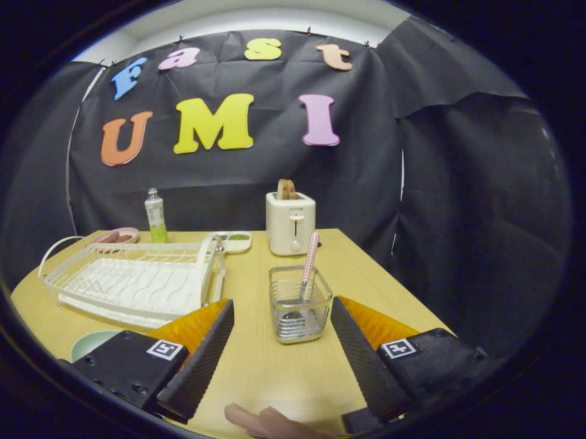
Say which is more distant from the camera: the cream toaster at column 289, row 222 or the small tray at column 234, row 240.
The small tray
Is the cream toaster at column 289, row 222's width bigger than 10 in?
No
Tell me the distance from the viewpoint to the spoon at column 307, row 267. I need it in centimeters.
28.1 cm
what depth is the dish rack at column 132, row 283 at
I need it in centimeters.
32.1 cm
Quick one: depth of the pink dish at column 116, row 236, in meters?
0.576 m
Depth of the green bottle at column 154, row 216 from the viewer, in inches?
20.7 in
